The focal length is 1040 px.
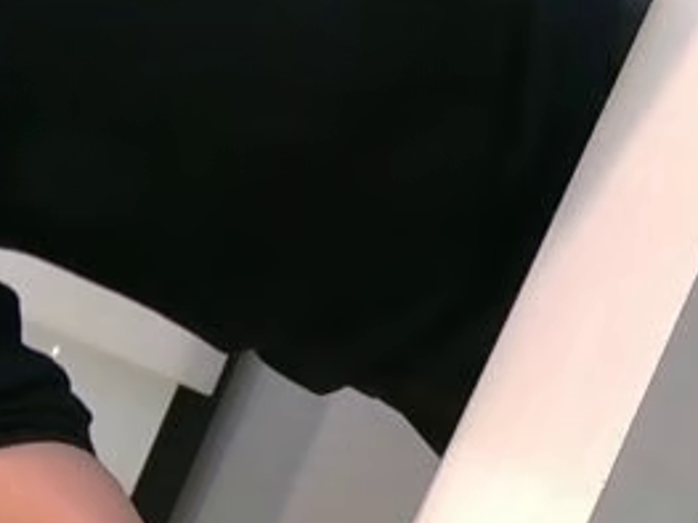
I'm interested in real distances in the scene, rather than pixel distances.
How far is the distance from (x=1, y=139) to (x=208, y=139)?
4.53 inches

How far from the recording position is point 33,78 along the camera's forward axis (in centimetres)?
60.2

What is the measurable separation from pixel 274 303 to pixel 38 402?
16.5 cm

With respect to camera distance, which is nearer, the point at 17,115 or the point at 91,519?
the point at 91,519

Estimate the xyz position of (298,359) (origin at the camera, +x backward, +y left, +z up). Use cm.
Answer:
(-73.1, 3.4, -6.9)

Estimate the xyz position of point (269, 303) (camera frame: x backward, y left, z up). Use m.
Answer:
(-0.687, 0.050, -0.028)

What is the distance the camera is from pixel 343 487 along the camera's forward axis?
4.318 feet

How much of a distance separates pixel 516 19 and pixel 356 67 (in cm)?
12.0

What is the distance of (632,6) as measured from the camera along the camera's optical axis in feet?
2.405

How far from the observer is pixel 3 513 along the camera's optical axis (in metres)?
0.516

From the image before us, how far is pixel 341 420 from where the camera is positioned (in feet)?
4.311

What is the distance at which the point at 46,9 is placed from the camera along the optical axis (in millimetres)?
595

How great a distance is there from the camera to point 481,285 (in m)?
0.679

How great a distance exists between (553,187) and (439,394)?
167 millimetres

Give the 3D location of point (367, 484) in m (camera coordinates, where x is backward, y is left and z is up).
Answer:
(-1.315, -0.024, -0.284)

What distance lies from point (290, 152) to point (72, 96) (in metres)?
0.125

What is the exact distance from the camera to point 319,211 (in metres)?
0.653

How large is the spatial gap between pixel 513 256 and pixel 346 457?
0.696 meters

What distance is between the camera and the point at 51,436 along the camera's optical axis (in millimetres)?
567

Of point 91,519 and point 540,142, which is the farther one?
point 540,142
